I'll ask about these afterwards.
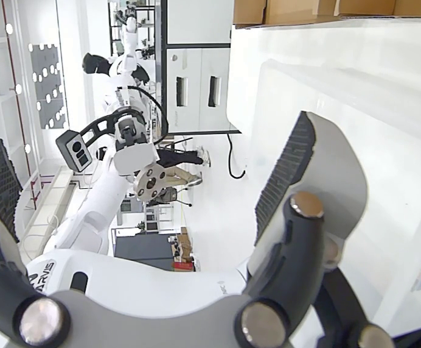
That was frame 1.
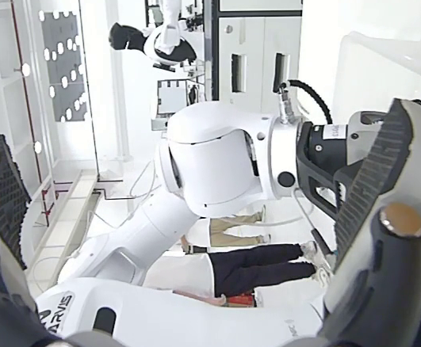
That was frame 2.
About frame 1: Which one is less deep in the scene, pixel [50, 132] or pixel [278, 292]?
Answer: Pixel [278, 292].
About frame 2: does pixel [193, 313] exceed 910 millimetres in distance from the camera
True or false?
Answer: False.
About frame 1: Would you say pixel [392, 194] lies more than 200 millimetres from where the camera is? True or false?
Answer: True.
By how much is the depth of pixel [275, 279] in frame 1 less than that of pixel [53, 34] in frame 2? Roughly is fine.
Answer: 6138 millimetres.
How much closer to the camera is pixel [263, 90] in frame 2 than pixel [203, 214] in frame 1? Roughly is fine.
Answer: 3171 millimetres.
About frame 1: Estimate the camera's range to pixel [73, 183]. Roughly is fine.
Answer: 6795 millimetres.
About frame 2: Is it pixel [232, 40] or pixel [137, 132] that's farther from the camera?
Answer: Pixel [137, 132].
